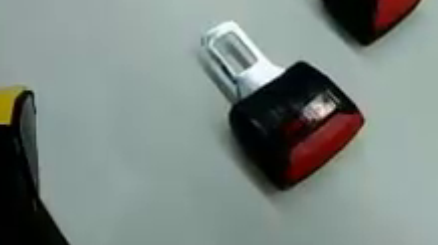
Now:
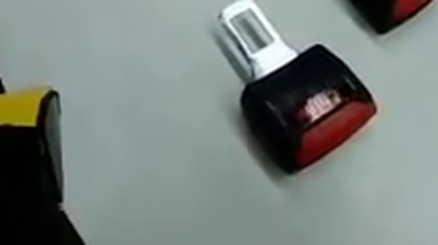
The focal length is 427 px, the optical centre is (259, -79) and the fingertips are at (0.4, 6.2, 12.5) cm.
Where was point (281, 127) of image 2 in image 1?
[269, 144]
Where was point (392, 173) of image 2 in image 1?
[387, 184]
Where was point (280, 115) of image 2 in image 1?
[267, 132]
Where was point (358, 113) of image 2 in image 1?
[346, 126]
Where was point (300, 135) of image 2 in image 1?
[288, 151]
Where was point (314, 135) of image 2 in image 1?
[302, 150]
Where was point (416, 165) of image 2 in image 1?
[410, 172]
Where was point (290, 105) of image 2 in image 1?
[277, 122]
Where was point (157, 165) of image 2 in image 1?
[152, 188]
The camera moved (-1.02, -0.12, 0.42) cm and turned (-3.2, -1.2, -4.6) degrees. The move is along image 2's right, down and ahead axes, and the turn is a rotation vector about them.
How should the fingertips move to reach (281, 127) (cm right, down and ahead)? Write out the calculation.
In image 1: (269, 144)
Lens distortion: too large to triangulate
Depth ≈ 17.3 cm
Right of the camera ≈ 1.0 cm
Down from the camera ≈ 9.1 cm
From the fingertips = (right, down, depth) − fingertips = (1.0, 9.1, 17.3) − (0.4, 6.2, 12.5) = (0.6, 2.9, 4.8) cm
If I closed now, would that point be between the fingertips? no
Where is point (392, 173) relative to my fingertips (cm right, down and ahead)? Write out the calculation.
In image 1: (387, 184)
Lens distortion: too large to triangulate
Depth ≈ 18.7 cm
Right of the camera ≈ 6.9 cm
Down from the camera ≈ 13.2 cm
From the fingertips = (right, down, depth) − fingertips = (6.9, 13.2, 18.7) − (0.4, 6.2, 12.5) = (6.5, 7.0, 6.2) cm
If I closed now, would that point be between the fingertips? no
